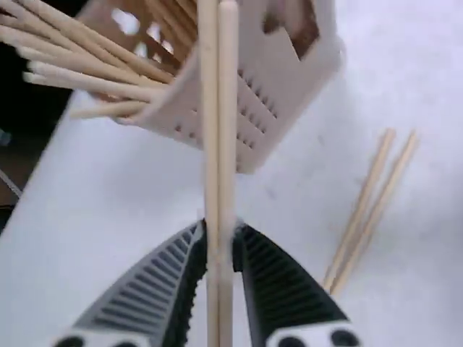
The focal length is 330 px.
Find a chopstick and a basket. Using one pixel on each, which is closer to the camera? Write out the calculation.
Chopstick: pixel (362, 243), depth ≈ 25.4 cm
Basket: pixel (290, 46), depth ≈ 22.3 cm
Depths: 22.3 < 25.4
Closer: basket
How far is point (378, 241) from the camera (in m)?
0.250
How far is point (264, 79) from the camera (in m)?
0.228
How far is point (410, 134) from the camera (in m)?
0.251
